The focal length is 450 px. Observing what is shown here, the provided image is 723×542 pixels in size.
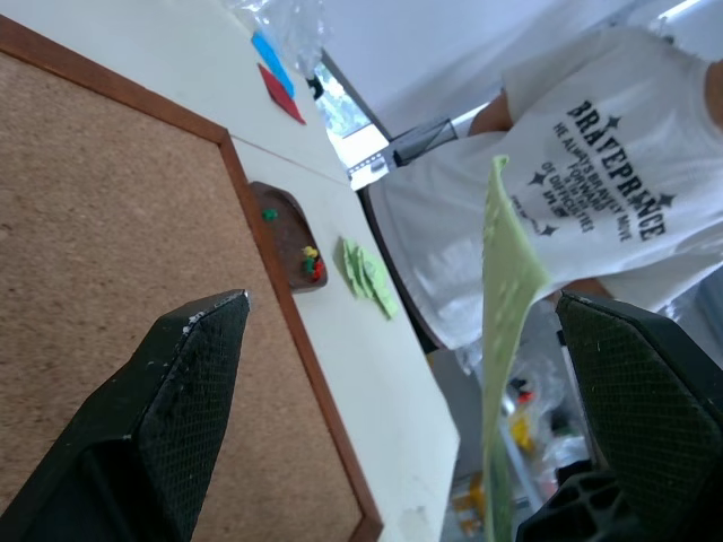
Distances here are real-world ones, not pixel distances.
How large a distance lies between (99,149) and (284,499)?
0.188 metres

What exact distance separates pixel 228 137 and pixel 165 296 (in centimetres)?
17.0

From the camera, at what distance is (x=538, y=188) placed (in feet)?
2.558

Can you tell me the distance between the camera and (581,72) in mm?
781

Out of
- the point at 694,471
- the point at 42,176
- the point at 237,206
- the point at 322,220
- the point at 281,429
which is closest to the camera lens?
the point at 694,471

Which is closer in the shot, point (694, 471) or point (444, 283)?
point (694, 471)

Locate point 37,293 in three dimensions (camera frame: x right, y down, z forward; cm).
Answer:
(-10.6, 0.7, 14.5)

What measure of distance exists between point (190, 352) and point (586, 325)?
76mm

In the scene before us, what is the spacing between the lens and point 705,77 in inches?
28.20

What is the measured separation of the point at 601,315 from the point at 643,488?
0.097ft

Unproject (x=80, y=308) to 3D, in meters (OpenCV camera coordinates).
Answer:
(-0.099, 0.013, 0.156)

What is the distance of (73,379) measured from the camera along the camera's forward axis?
0.472 ft

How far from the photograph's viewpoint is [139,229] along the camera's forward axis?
0.200 metres

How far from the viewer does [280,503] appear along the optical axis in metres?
0.217

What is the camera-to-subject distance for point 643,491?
0.238 feet

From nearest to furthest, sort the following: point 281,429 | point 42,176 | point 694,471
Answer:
point 694,471 → point 42,176 → point 281,429

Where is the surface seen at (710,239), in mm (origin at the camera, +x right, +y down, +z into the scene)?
(607, -58, 761)

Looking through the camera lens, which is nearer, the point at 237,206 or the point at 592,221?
the point at 237,206

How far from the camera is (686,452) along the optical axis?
0.062 m

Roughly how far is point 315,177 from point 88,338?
0.403 meters

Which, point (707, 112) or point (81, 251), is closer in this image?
point (81, 251)

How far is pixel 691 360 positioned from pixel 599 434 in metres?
0.029

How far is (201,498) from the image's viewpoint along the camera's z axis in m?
0.074
